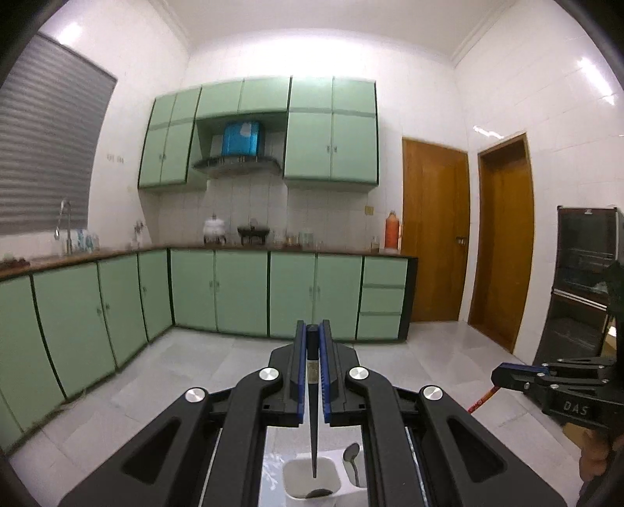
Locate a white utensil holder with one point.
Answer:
(309, 484)

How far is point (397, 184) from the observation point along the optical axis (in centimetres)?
225.9

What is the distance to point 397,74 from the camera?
204.8 cm

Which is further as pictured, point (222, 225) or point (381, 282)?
point (222, 225)

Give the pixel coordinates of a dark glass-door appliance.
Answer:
(585, 281)

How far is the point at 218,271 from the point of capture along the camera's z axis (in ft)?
6.097

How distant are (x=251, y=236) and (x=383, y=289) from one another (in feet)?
3.983

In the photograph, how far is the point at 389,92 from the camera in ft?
6.870

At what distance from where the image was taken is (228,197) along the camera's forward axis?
2.301m

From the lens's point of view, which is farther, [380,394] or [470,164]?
[470,164]

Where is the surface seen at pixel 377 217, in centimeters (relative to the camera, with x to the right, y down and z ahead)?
(65.9, -48.0, 231.0)

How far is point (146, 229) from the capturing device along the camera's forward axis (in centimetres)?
205.2

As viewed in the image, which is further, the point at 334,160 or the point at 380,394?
the point at 334,160

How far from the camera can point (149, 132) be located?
69.87 inches

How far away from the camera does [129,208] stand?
179.0cm

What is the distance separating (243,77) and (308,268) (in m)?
2.360

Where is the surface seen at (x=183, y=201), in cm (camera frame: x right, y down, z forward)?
(-142.8, -70.6, 230.9)

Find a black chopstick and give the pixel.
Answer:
(312, 409)

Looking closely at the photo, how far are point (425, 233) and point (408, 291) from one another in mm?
839

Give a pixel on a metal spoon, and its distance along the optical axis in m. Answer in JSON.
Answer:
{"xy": [351, 458], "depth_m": 0.240}

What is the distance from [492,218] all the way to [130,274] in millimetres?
3477
